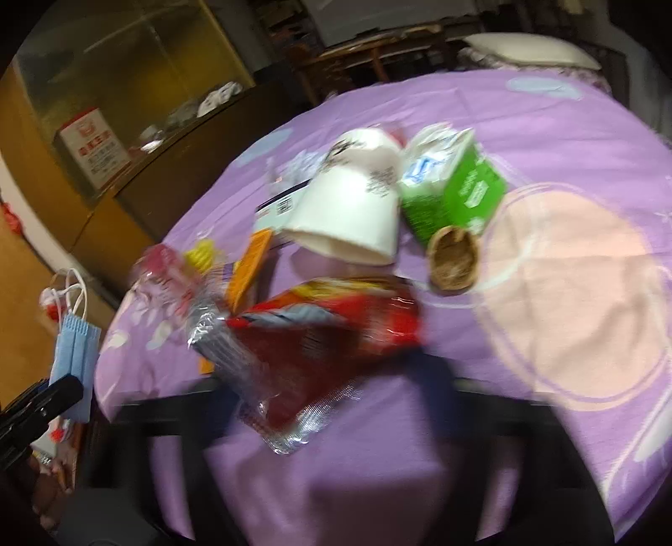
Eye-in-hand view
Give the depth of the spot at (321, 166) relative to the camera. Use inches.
6.6 inches

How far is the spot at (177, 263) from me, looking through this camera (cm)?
20.0 centimeters

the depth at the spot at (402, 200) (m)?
0.139 meters

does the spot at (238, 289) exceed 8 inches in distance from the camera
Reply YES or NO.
NO

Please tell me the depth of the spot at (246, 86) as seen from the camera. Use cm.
113.8 centimeters

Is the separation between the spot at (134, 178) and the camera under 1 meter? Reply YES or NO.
YES

